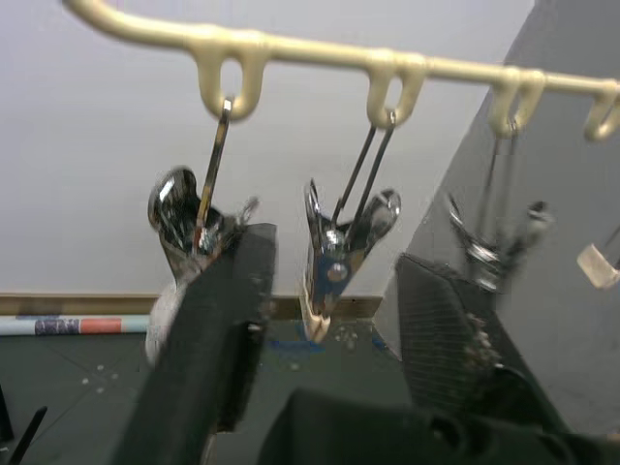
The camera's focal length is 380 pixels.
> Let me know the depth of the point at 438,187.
96.8 centimeters
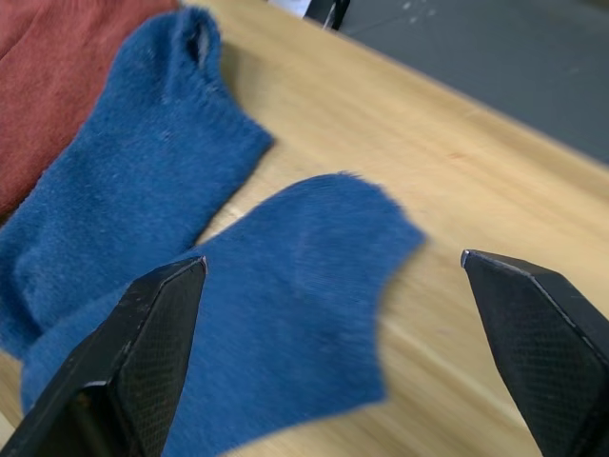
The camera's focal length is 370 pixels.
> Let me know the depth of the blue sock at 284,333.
14.6 centimeters
